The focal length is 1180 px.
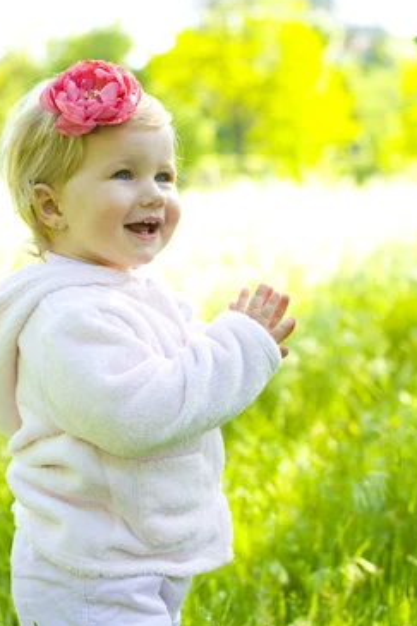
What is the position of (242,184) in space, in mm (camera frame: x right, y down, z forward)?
(468, -1759, 16318)

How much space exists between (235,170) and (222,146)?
8235 millimetres

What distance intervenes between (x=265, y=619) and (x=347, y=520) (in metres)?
0.67

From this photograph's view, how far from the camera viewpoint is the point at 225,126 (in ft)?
134

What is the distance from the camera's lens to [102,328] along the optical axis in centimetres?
216

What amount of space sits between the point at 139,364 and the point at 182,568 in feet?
1.42

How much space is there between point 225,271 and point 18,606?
215 inches

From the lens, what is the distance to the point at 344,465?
4317 mm

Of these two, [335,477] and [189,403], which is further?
[335,477]

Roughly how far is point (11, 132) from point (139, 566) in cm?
90

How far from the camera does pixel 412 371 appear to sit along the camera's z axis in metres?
5.68

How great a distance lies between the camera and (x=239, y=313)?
2317mm

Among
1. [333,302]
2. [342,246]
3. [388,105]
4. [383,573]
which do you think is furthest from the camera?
[388,105]

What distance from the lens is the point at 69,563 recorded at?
2.21 m

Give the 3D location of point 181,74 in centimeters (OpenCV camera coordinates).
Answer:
(-76, -658, 3305)

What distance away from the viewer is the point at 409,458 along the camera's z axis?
4012 mm

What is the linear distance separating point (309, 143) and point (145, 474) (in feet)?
105

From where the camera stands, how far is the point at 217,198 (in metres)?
14.2

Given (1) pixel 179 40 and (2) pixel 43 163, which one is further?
(1) pixel 179 40

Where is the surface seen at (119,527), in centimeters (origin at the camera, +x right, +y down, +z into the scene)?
(-17, 41, 223)

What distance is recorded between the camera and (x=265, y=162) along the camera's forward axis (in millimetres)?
35546

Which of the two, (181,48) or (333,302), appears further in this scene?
(181,48)

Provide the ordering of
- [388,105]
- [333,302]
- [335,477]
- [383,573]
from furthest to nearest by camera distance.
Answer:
[388,105] → [333,302] → [335,477] → [383,573]
